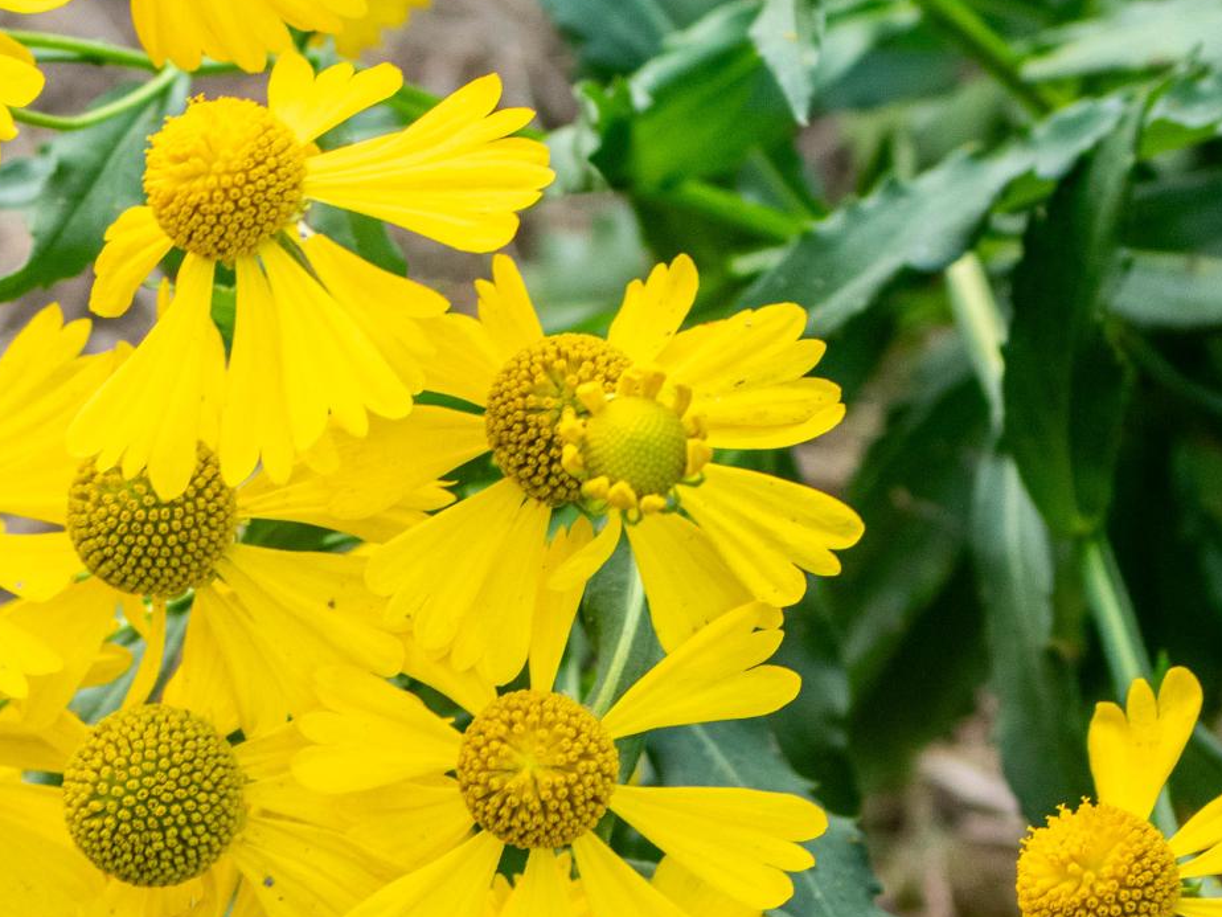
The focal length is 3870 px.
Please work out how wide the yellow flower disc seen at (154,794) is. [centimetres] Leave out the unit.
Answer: 1.4
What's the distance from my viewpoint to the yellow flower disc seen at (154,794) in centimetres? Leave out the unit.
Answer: 28.1
